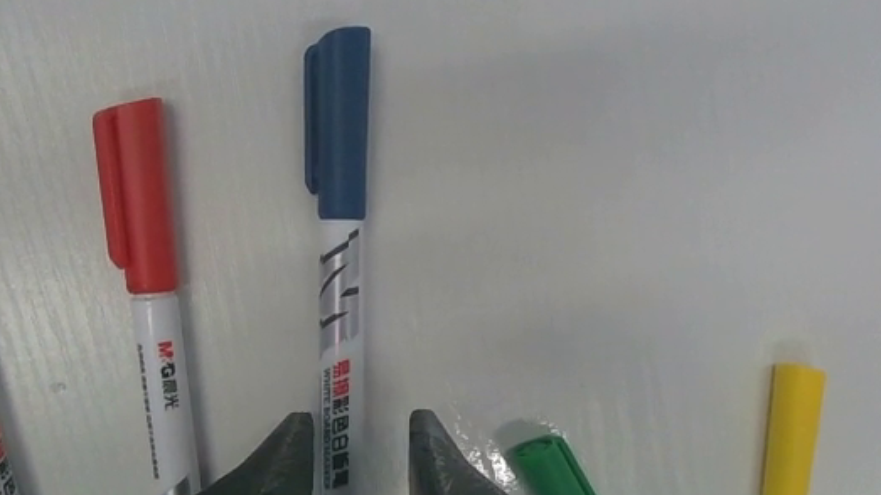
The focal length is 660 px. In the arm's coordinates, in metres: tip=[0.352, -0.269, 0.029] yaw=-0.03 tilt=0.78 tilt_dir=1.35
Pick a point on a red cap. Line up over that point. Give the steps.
Red cap: pixel (128, 130)
Going straight down, the gripper lands at: (359, 420)
Gap right in the image ~ -0.049 m
Gap up in the image ~ 0.063 m
Image right, in the arm's axes = (cos(yaw), sin(yaw)) = (cos(-0.03), sin(-0.03)) = (1.000, -0.030)
Image up, in the arm's axes = (-sin(yaw), cos(yaw)) = (0.030, 1.000)
Move = gap right * image right + gap up * image up = -0.049 * (1.000, -0.030) + 0.063 * (0.030, 1.000) = (-0.047, 0.064) m
Goal = tip + move = (0.352, -0.269) + (-0.047, 0.064) = (0.305, -0.205) m
Distance to move = sqrt((-0.047)**2 + 0.064**2) = 0.079 m
Lined up already (within 0.02 m)? 0.079 >= 0.02, so no
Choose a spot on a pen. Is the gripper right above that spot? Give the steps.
Pen: pixel (334, 63)
Going straight down, the gripper lands at: (359, 420)
Gap right in the image ~ -0.006 m
Gap up in the image ~ 0.079 m
Image right, in the arm's axes = (cos(yaw), sin(yaw)) = (cos(-0.03), sin(-0.03)) = (1.000, -0.030)
Image up, in the arm's axes = (-sin(yaw), cos(yaw)) = (0.030, 1.000)
Move = gap right * image right + gap up * image up = -0.006 * (1.000, -0.030) + 0.079 * (0.030, 1.000) = (-0.004, 0.079) m
Goal = tip + move = (0.352, -0.269) + (-0.004, 0.079) = (0.348, -0.190) m
Distance to move = sqrt((-0.004)**2 + 0.079**2) = 0.079 m
Lined up (within 0.02 m)? 0.079 >= 0.02, so no
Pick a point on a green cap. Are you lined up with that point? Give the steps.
Green cap: pixel (544, 460)
Going straight down, the gripper lands at: (359, 420)
Gap right in the image ~ 0.045 m
Gap up in the image ~ -0.013 m
Image right, in the arm's axes = (cos(yaw), sin(yaw)) = (cos(-0.03), sin(-0.03)) = (1.000, -0.030)
Image up, in the arm's axes = (-sin(yaw), cos(yaw)) = (0.030, 1.000)
Move = gap right * image right + gap up * image up = 0.045 * (1.000, -0.030) + (-0.013) * (0.030, 1.000) = (0.045, -0.014) m
Goal = tip + move = (0.352, -0.269) + (0.045, -0.014) = (0.397, -0.283) m
Distance to move = sqrt(0.045**2 + (-0.014)**2) = 0.047 m
Lined up (within 0.02 m)? 0.047 >= 0.02, so no
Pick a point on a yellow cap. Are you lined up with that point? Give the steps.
Yellow cap: pixel (795, 383)
Going straight down, the gripper lands at: (359, 420)
Gap right in the image ~ 0.119 m
Gap up in the image ~ 0.005 m
Image right, in the arm's axes = (cos(yaw), sin(yaw)) = (cos(-0.03), sin(-0.03)) = (1.000, -0.030)
Image up, in the arm's axes = (-sin(yaw), cos(yaw)) = (0.030, 1.000)
Move = gap right * image right + gap up * image up = 0.119 * (1.000, -0.030) + 0.005 * (0.030, 1.000) = (0.119, 0.001) m
Goal = tip + move = (0.352, -0.269) + (0.119, 0.001) = (0.471, -0.268) m
Distance to move = sqrt(0.119**2 + 0.001**2) = 0.119 m
Lined up (within 0.02 m)? 0.119 >= 0.02, so no
